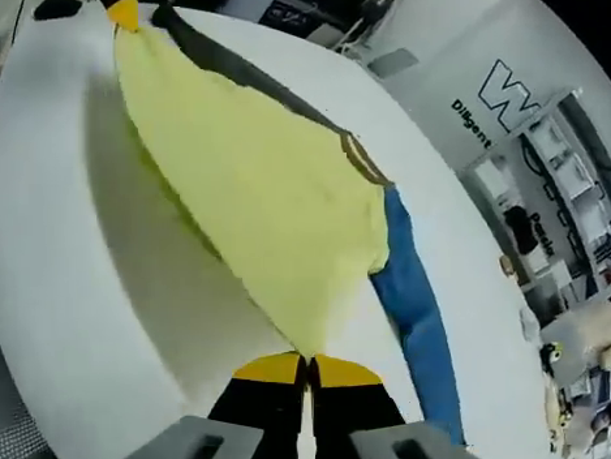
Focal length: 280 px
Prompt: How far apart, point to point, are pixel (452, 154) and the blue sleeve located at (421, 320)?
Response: roughly 2.43 meters

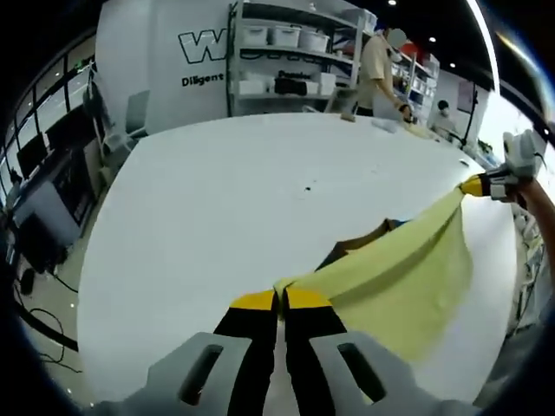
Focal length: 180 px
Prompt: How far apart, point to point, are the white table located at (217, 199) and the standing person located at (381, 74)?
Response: roughly 1.33 meters

